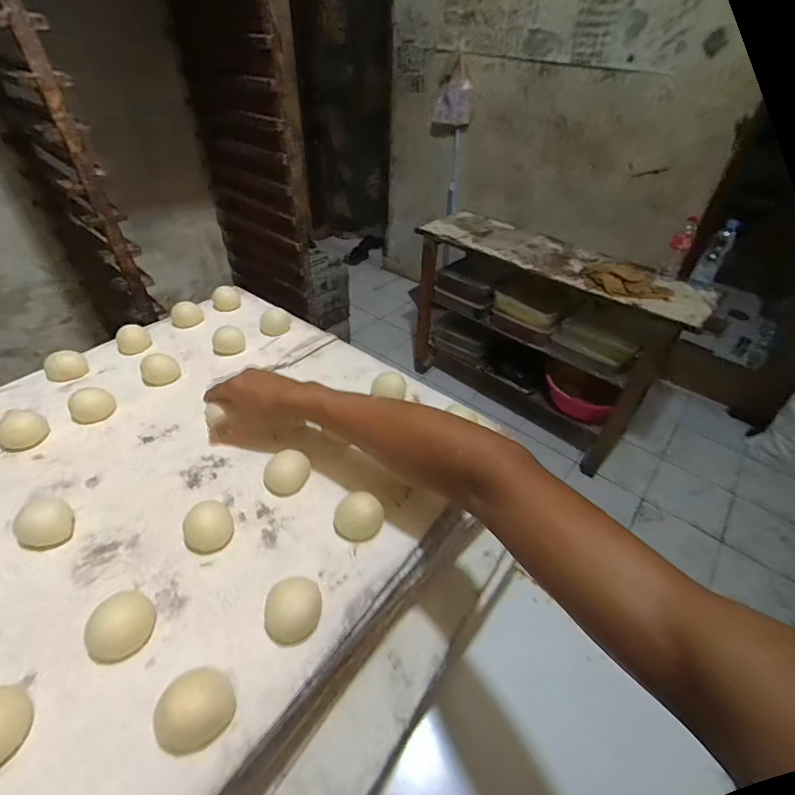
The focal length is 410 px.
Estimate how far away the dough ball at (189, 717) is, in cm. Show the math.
Edges: (194, 669), (194, 753)
Actual size ~ 6.0 cm
Size in pixels = 753 - 669 = 84 px
Depth = focal length * actual size / size in pixels = 410 * 6.0 / 84 = 29.3 cm
